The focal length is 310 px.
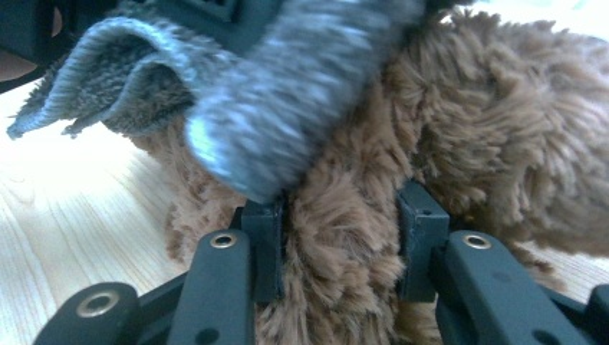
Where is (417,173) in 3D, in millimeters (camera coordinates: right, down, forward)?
(31, 0, 85)

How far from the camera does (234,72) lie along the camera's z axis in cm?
8.7

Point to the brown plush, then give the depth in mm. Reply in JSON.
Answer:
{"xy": [503, 108], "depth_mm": 75}

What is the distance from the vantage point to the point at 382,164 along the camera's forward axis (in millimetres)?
78

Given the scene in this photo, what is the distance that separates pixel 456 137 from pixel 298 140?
0.132ft

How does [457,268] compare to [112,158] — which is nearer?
[457,268]

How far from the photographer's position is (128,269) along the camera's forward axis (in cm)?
18.2

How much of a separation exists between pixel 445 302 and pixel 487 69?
56 mm

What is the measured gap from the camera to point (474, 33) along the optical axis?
78 millimetres

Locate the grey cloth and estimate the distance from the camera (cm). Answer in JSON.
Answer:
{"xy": [287, 101], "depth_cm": 8.3}

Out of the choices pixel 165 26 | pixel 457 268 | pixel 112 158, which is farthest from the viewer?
pixel 112 158

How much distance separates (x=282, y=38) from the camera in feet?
0.27

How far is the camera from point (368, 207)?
77mm

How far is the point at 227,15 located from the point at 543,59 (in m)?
0.08

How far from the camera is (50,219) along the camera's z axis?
224 millimetres

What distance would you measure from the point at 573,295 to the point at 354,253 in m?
0.12

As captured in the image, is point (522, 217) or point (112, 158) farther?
point (112, 158)

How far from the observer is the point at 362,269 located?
73 mm

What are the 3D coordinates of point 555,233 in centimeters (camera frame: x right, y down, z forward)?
(6.4, 1.6, 7.9)
